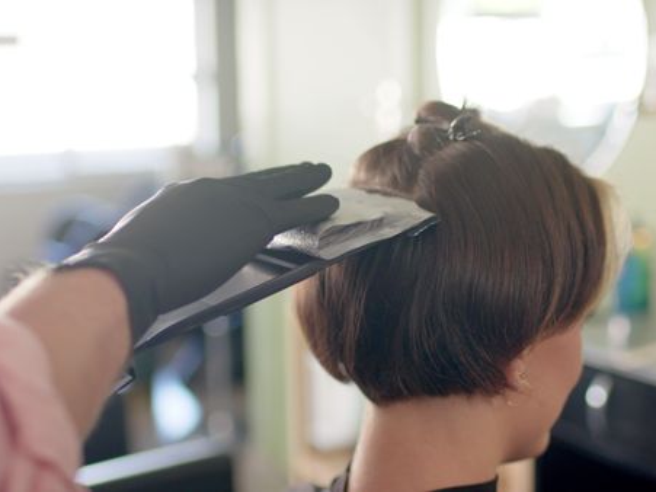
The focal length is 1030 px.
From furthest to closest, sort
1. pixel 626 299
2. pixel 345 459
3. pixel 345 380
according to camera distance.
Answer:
pixel 345 459
pixel 626 299
pixel 345 380

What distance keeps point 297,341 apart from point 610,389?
1158mm

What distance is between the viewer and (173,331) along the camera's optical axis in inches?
33.3

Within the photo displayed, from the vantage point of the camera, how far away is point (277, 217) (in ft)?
2.87

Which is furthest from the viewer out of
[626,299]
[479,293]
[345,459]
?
[345,459]

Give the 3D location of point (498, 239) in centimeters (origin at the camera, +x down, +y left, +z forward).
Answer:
(-1, -16, 97)

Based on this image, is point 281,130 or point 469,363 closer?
point 469,363

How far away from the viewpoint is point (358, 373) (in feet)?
3.54

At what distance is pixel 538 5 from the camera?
290 centimetres

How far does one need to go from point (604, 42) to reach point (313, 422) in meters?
1.44

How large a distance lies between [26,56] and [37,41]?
0.25ft

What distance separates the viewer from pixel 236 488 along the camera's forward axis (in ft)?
5.57

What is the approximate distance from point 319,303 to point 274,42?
2.32m

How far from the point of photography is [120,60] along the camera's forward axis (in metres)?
4.60

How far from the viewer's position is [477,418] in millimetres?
1068

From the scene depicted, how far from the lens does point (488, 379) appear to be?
1.03m

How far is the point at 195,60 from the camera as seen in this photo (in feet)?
14.9

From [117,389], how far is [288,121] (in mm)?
2433

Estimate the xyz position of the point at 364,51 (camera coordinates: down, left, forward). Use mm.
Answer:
(-619, -116, 3271)

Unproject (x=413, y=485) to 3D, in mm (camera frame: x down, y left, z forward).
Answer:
(245, -88, 1050)

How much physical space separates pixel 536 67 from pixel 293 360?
1.13 metres

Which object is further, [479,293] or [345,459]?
[345,459]

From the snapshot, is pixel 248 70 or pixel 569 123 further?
pixel 248 70
